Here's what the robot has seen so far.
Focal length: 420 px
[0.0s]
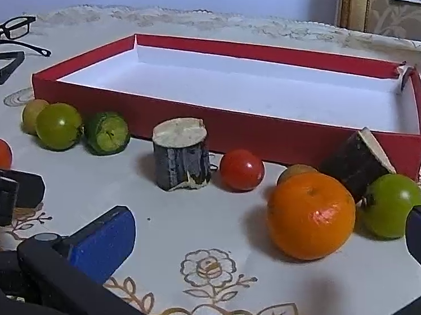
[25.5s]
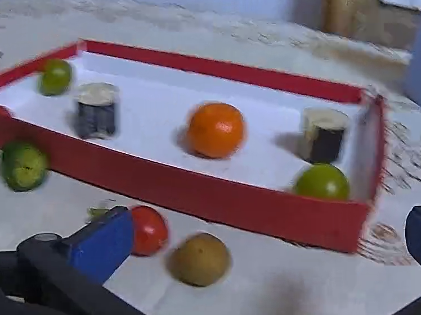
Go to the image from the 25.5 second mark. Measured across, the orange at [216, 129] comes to 4.4 cm.
